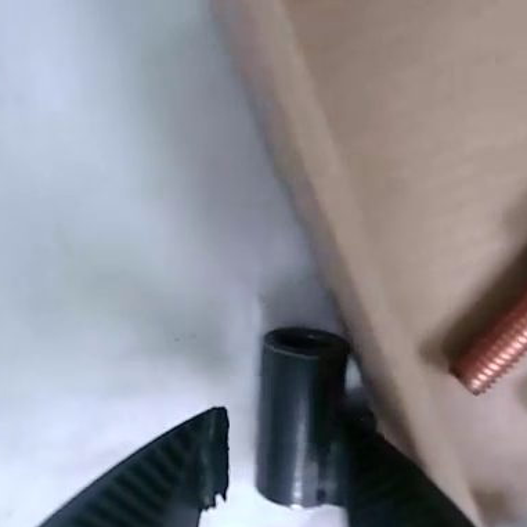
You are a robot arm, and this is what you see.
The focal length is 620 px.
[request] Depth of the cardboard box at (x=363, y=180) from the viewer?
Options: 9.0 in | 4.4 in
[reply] 4.4 in
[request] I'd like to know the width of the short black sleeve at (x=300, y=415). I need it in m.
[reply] 0.016 m
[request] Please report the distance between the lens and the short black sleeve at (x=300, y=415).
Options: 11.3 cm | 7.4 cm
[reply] 11.3 cm
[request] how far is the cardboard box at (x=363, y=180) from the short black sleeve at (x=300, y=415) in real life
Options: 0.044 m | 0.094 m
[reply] 0.044 m
